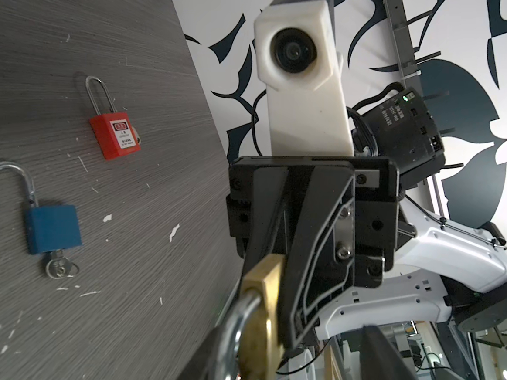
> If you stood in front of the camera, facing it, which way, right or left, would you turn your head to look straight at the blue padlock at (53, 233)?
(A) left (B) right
B
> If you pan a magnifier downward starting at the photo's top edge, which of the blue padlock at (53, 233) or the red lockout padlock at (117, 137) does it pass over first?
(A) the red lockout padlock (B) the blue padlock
A
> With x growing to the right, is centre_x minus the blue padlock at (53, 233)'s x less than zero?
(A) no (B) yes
A
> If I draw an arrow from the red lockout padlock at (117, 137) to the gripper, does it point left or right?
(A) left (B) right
B
